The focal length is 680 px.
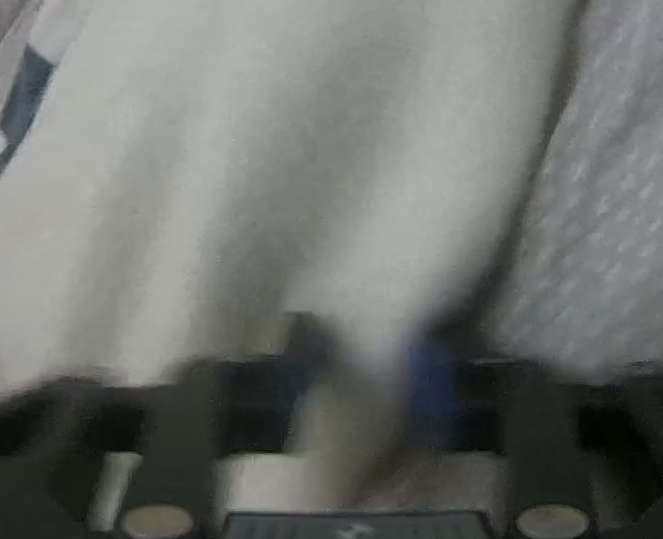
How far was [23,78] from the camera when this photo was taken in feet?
1.658

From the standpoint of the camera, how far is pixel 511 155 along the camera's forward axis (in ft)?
0.416

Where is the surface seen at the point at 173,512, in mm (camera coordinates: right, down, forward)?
(-16, 24, 63)

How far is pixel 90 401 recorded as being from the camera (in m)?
0.087

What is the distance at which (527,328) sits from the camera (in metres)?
0.126

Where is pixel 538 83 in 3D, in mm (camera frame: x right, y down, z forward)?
(41, -36, 126)

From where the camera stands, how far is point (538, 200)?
128 millimetres

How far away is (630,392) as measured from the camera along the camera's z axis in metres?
0.084

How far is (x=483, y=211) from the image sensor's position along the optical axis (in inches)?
5.04

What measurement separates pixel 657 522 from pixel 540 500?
12mm

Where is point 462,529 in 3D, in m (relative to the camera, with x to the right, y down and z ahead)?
(0.012, 0.025, 0.061)

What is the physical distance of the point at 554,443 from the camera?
0.074 m

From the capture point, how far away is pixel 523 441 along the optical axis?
7.5 cm
